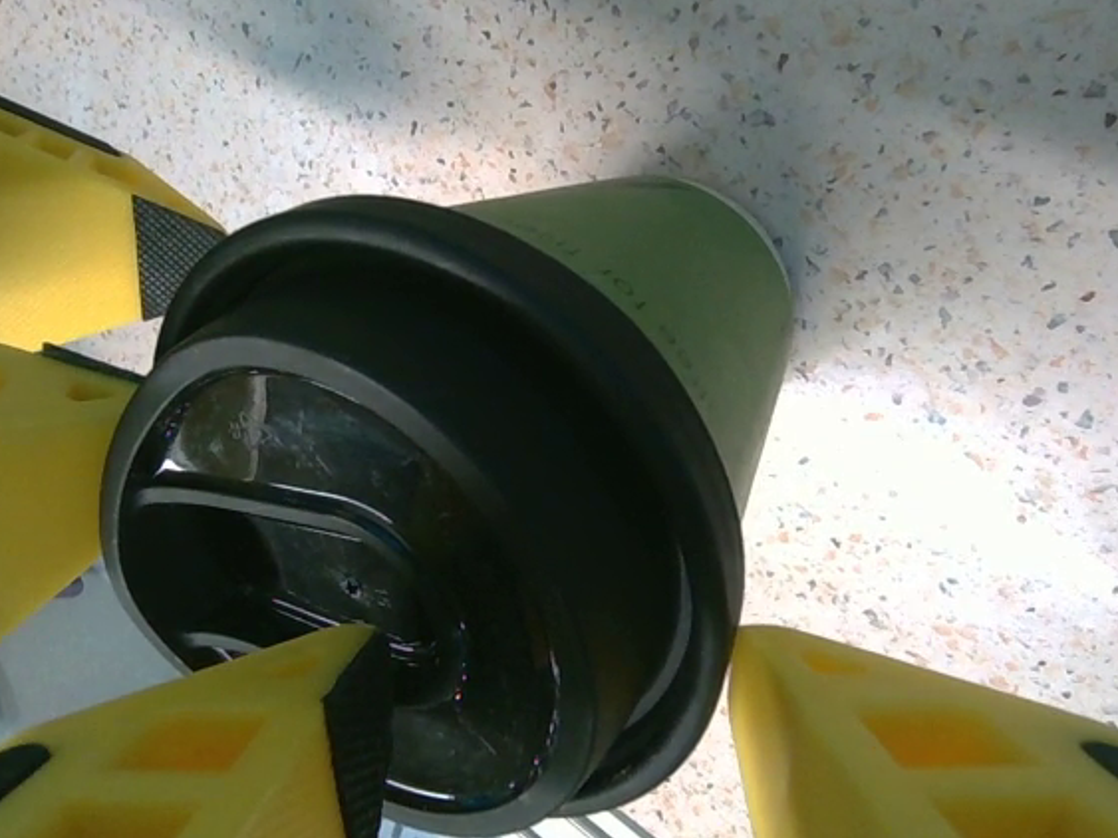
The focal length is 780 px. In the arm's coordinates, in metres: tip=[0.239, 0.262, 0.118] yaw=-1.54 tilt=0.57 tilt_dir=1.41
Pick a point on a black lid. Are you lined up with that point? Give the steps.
Black lid: at (404, 525)
Going straight down, the gripper lands at: (556, 662)
Gap right in the picture: about -0.011 m
Gap up in the picture: about 0.021 m
Picture right, in the arm's axes = (cos(yaw), sin(yaw)) = (cos(-1.54), sin(-1.54)) = (0.031, -1.000)
Picture up, in the arm's axes = (-sin(yaw), cos(yaw)) = (1.000, 0.031)
Move = gap right * picture right + gap up * picture up = -0.011 * (0.031, -1.000) + 0.021 * (1.000, 0.031) = (0.021, 0.012) m
New position = tip + move = (0.239, 0.262) + (0.021, 0.012) = (0.260, 0.274) m
Length of the move = sqrt(0.021^2 + 0.012^2) = 0.024 m
Lined up (within 0.02 m)? 0.024 >= 0.02, so no
